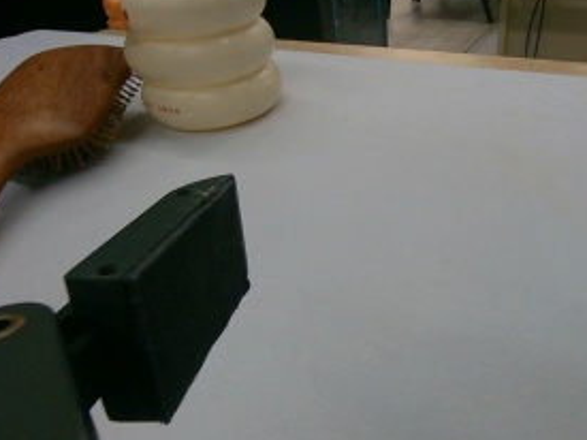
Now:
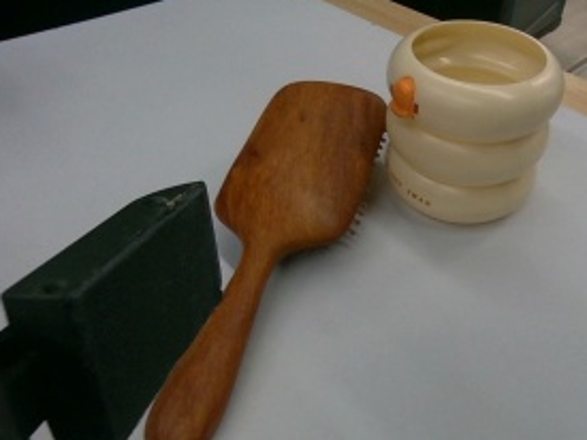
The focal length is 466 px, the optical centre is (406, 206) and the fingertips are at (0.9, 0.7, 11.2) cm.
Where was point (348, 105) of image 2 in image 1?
[90, 54]
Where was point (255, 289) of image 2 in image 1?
out of view
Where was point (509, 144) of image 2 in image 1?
[228, 35]
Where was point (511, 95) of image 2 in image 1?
out of view
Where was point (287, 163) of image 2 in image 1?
[22, 96]
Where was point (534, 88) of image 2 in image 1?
out of view
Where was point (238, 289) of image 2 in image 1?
out of view
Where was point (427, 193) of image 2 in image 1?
[175, 102]
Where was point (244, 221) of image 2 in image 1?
out of view
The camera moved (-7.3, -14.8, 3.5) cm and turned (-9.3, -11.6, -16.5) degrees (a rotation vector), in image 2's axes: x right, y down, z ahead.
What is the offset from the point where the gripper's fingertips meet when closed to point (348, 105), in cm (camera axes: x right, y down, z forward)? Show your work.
In image 1: (90, 54)
Lens distortion: small
Corrected for the turn = (90, 54) rotated by (9.3, 11.6, 16.5) degrees = (256, -85)
Parallax in y = -85 − 105 = -190 px
Pixels from centre = -85 − 206 = -291 px
Depth = (focal length × move down − pixels from centre × move ahead) / parallax = (466 × (-14.8) − (-291) × 3.5) / (-190) = (-6896.8 − (-1018.5)) / (-190) = -5878.3 / (-190) = 30.9 cm
Right of the camera = (x − centre x) × depth / focal length = (348 − 406) × 30.9 / 466 = -3.8 cm
Down from the camera = (y − centre y) × depth / focal length = (105 − 206) × 30.9 / 466 = -6.7 cm
Offset = (right, down, depth) − fingertips = (-3.8, -6.7, 30.9) − (0.9, 0.7, 11.2) = (-4.7, -7.4, 19.7) cm
Between the fingers? no
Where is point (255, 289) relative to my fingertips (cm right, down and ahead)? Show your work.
In image 1: out of view, so can't triangulate
Estimated depth ≈ 23.3 cm
Right of the camera = (x − centre x) × depth / focal length = (255 − 406) × 23.3 / 466 = -7.6 cm
Down from the camera = (y − centre y) × depth / focal length = (289 − 206) × 23.3 / 466 = 4.2 cm
Offset = (right, down, depth) − fingertips = (-7.6, 4.2, 23.3) − (0.9, 0.7, 11.2) = (-8.5, 3.5, 12.1) cm
Between the fingers? no
